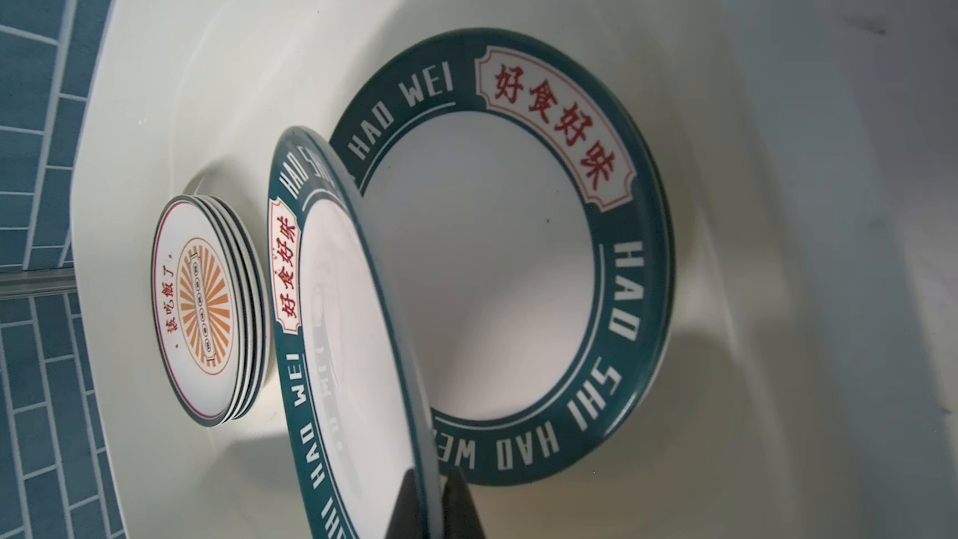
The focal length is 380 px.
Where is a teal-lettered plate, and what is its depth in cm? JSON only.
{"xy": [493, 151], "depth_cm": 15.9}
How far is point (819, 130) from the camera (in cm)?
11.0
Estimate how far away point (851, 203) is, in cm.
10.8
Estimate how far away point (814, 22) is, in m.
0.109
